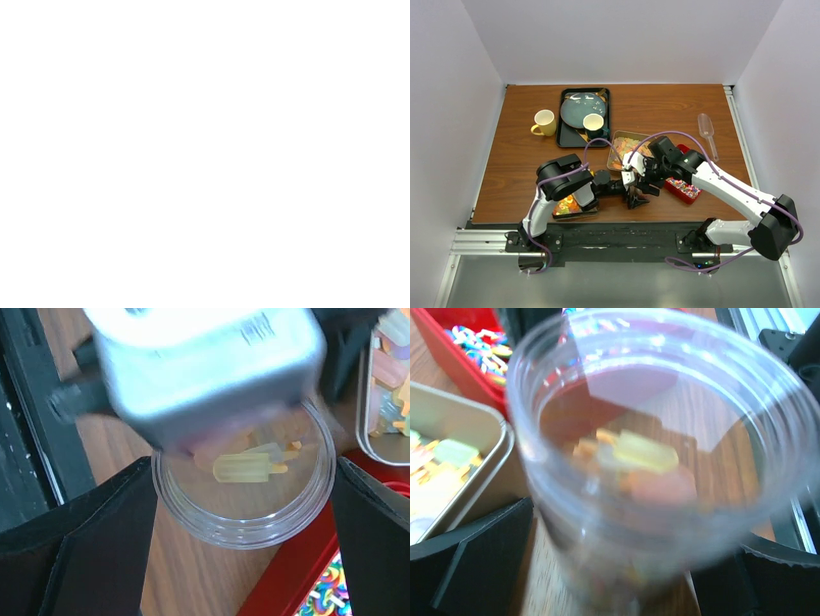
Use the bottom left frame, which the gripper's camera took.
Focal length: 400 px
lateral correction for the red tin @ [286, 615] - Right 24 mm
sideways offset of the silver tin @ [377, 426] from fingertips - Right 84 mm
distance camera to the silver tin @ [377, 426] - 256 mm
